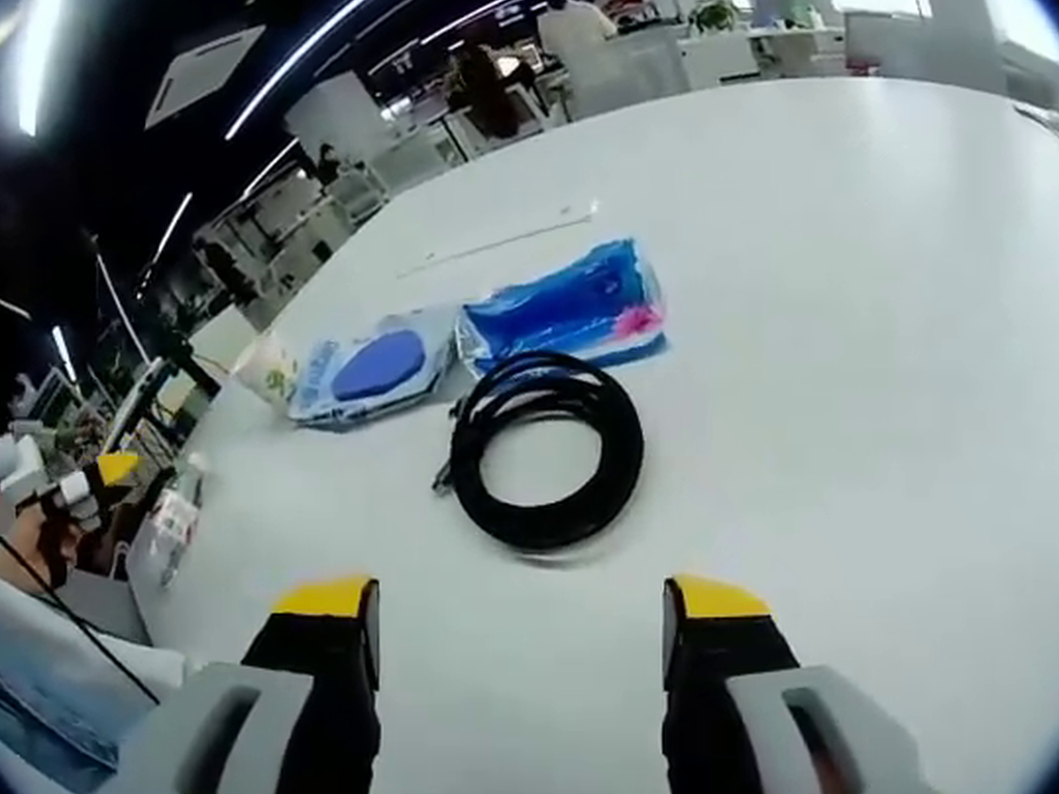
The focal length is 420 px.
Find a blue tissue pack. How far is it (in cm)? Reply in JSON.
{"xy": [598, 311], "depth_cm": 26.6}
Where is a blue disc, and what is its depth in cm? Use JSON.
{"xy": [388, 360], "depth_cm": 35.3}
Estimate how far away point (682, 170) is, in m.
0.381
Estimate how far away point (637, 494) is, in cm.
17.8
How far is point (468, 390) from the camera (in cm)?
28.9
